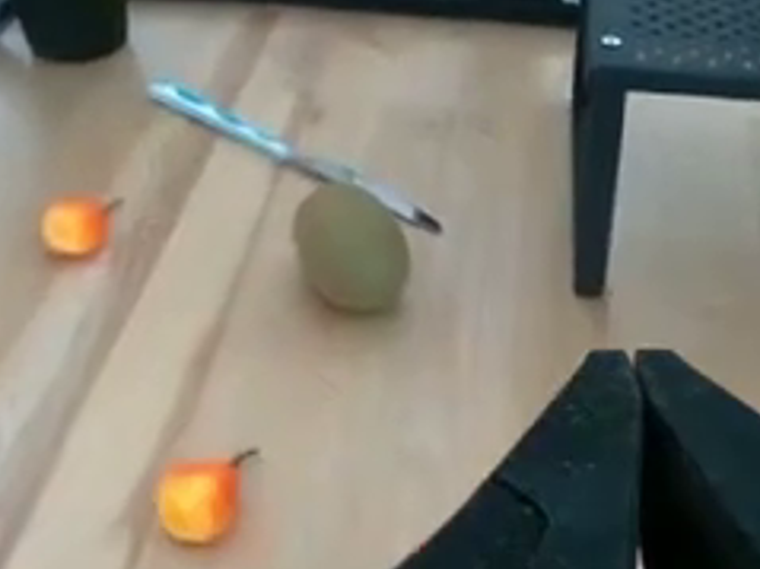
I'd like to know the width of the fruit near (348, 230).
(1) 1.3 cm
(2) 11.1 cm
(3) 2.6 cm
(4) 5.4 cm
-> 4
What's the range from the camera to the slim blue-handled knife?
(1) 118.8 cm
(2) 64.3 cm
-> 2
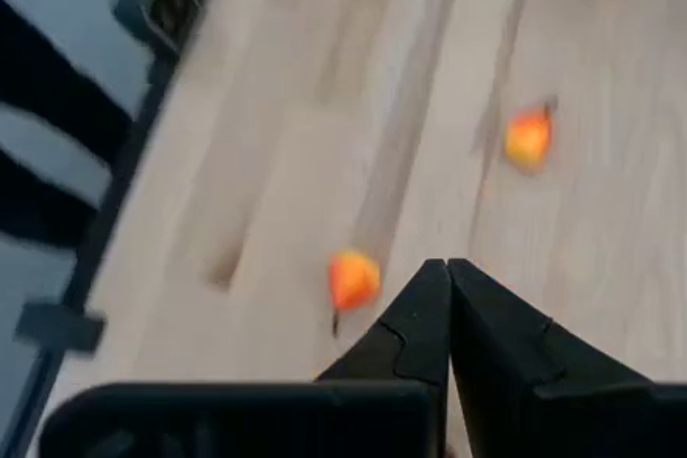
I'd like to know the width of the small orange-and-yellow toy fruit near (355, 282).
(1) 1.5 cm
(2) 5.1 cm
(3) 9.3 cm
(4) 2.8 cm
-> 4
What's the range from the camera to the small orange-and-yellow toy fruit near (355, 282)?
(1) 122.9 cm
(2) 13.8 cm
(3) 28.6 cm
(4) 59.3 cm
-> 3
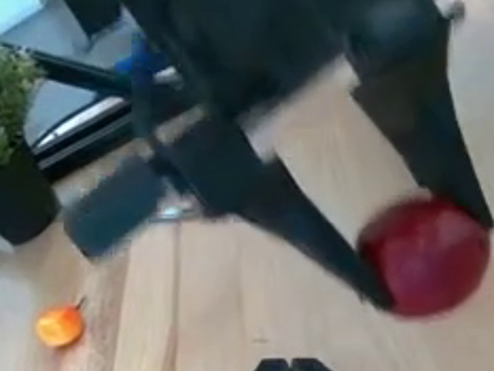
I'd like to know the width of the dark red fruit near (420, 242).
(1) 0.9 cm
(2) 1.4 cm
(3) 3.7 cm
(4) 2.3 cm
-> 3
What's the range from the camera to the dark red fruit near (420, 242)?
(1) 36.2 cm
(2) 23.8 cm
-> 2
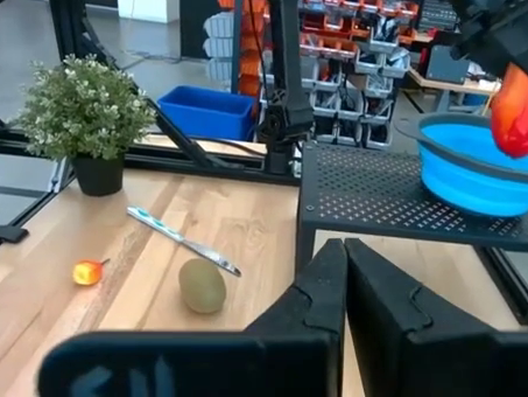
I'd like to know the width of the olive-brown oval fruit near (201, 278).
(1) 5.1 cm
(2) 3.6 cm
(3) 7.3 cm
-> 1
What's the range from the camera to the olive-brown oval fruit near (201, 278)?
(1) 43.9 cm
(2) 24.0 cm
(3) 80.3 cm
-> 1
